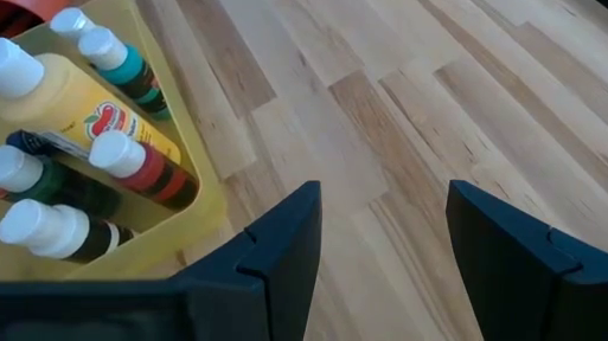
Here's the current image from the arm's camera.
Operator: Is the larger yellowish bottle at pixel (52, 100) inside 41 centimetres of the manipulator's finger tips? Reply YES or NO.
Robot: YES.
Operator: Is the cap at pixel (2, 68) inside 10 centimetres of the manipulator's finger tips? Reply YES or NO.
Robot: NO.
